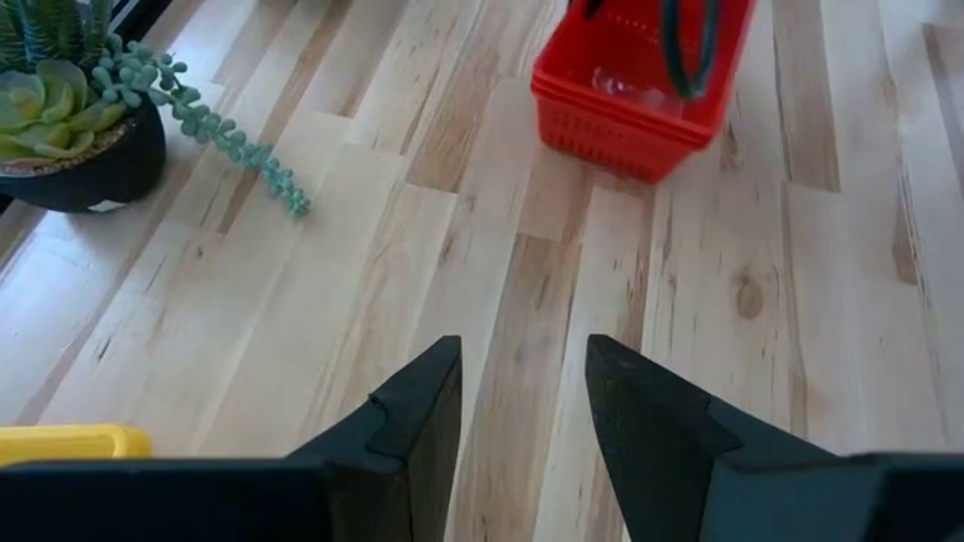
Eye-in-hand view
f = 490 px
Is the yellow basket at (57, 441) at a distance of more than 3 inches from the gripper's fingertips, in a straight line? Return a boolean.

True

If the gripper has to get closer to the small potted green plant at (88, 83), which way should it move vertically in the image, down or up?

Up

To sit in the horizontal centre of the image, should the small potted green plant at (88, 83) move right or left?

Right

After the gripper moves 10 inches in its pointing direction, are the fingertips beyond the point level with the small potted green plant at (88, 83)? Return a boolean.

True

